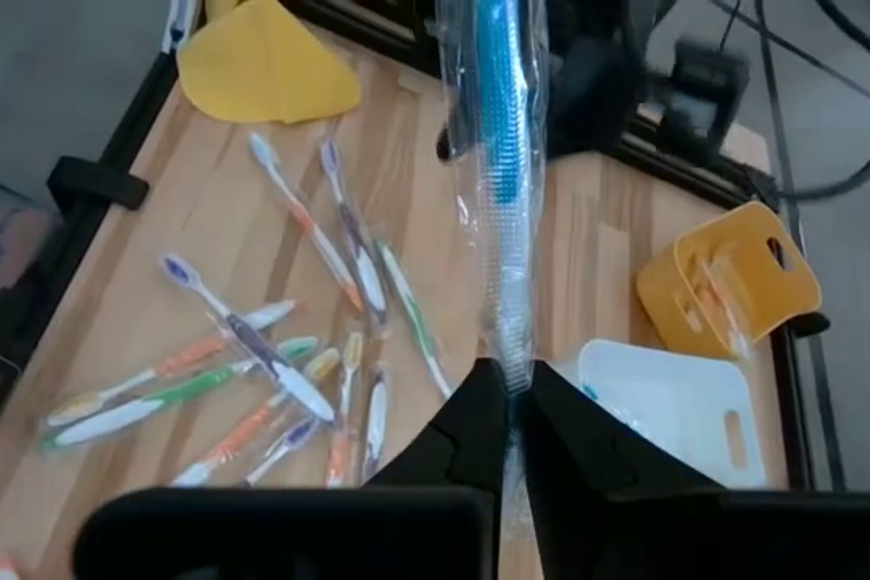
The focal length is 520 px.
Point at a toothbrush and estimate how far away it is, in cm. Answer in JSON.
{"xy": [289, 379], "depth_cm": 39.0}
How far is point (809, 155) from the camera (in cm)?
268.1
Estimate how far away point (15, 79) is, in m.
1.245
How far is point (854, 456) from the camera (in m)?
1.968
